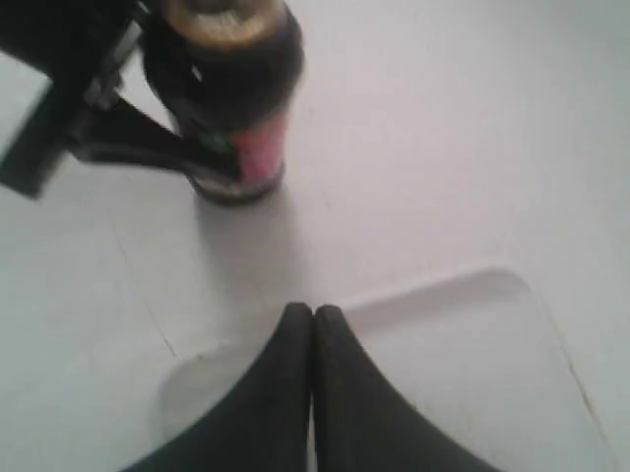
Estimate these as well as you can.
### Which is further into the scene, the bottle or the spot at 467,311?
the spot at 467,311

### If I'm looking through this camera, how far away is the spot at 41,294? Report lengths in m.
0.303 m

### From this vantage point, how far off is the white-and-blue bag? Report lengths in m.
I don't see a white-and-blue bag.

